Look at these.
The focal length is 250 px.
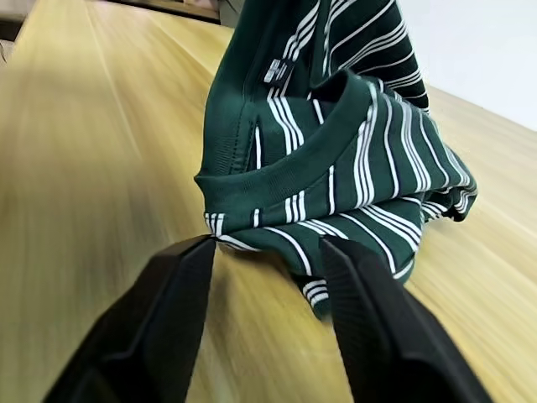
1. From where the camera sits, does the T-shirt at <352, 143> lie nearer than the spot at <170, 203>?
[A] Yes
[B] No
[A]
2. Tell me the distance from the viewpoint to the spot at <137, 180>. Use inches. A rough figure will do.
7 inches
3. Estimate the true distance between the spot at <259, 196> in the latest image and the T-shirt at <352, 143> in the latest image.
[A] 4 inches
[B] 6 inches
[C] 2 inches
[C]
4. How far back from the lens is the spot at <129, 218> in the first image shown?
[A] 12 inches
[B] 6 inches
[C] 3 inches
[B]
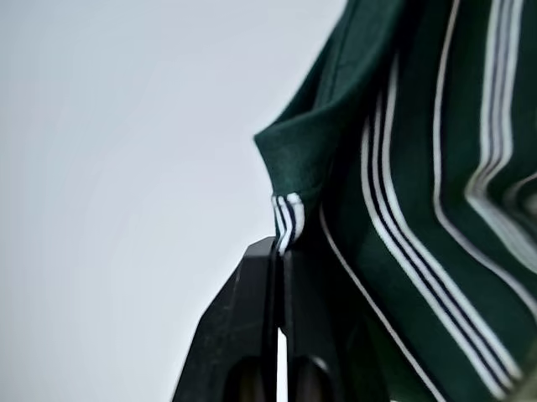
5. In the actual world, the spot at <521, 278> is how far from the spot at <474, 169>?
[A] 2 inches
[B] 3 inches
[A]
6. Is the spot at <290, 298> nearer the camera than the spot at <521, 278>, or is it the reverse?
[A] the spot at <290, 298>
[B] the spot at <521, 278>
[A]
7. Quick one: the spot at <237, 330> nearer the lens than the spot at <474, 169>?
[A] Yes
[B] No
[A]
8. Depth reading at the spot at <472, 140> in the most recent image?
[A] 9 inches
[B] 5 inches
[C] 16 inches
[B]
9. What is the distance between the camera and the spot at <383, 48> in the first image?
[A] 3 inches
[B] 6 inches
[B]
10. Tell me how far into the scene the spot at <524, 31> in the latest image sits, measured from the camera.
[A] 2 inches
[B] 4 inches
[B]
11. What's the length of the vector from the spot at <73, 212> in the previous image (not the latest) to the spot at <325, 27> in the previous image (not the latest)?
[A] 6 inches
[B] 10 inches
[A]
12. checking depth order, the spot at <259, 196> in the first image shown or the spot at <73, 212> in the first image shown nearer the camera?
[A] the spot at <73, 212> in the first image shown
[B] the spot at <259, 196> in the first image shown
[B]
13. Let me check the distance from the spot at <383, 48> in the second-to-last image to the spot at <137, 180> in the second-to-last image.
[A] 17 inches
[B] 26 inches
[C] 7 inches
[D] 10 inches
[C]
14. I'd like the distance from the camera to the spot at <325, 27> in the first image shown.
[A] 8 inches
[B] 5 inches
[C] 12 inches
[B]
